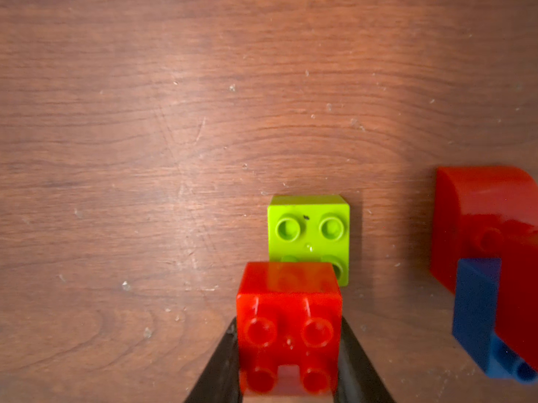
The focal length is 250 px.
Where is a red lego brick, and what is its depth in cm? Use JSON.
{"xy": [288, 329], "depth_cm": 7.5}
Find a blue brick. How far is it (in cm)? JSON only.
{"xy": [478, 310], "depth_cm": 8.3}
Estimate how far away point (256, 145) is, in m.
0.109
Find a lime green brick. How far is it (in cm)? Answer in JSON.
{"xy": [308, 233], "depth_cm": 9.6}
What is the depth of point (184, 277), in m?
0.121
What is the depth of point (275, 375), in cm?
7.4
